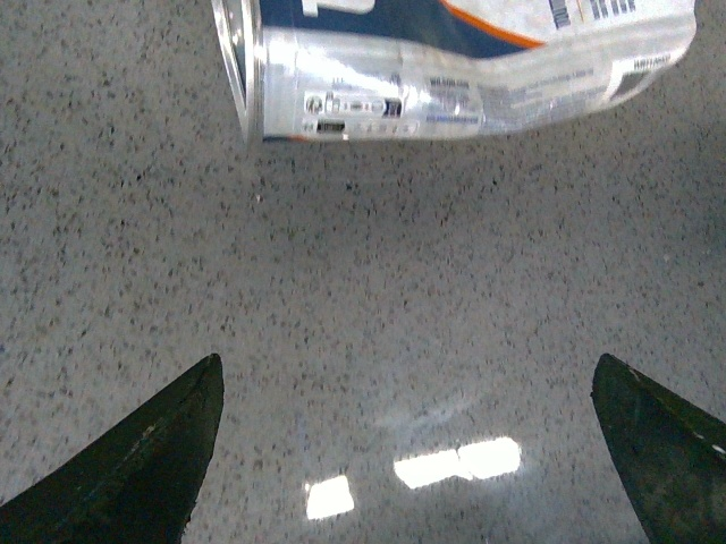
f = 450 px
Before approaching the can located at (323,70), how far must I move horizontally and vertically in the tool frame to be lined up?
left by 0.9 inches, then up by 2.1 inches
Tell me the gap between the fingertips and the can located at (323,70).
4.2 inches
